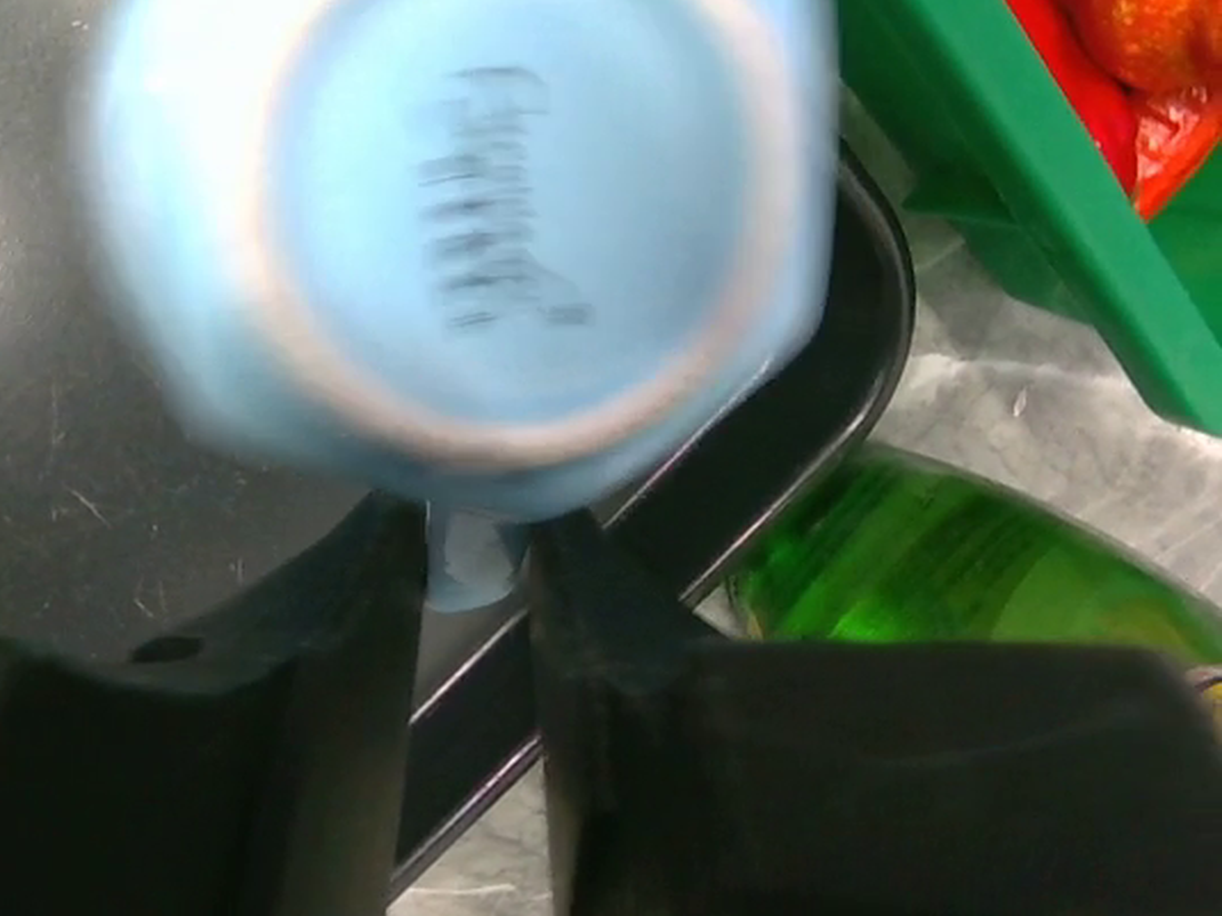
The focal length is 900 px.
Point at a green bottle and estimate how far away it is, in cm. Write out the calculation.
Location: (905, 549)
Edges: (764, 534), (1170, 582)
Size in pixels = sqrt((1170 - 764)**2 + (582 - 534)**2) = 409 px
Actual size ~ 7.5 cm
Distance from the camera = focal length * actual size / size in pixels = 900 * 7.5 / 409 = 16.5 cm
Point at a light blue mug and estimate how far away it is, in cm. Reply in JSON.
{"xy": [462, 110], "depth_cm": 7.9}
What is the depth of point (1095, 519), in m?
0.246
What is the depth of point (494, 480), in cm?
8.9
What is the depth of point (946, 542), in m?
0.167
